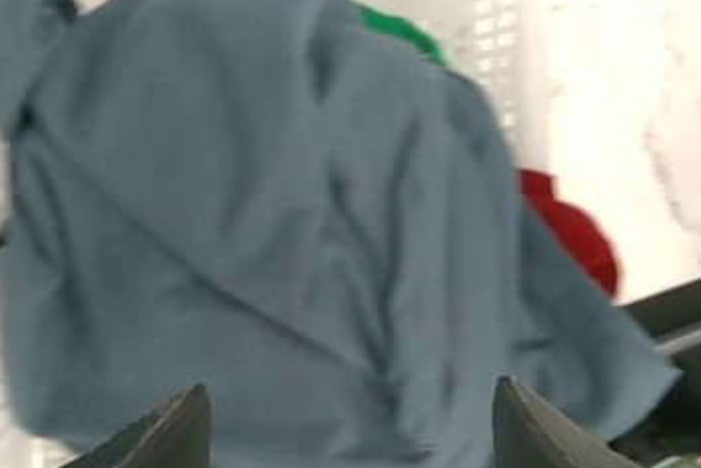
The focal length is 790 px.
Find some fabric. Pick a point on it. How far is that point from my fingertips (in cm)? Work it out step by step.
Where the fingertips would meet: at (347, 407), depth: about 14.9 cm
Fabric: at (268, 211), depth: about 28.8 cm
Ahead = object depth - fingertip depth = 28.8 - 14.9 = 13.9 cm
Right of the fingertips: about -3.1 cm
Down from the fingertips: about -5.5 cm
Straight-line distance = sqrt(ahead^2 + right^2 + down^2) = sqrt(13.9^2 + (-3.1)^2 + (-5.5)^2) = 15.3 cm
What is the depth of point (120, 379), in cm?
30.4
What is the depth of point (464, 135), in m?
0.337
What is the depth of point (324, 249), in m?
0.311
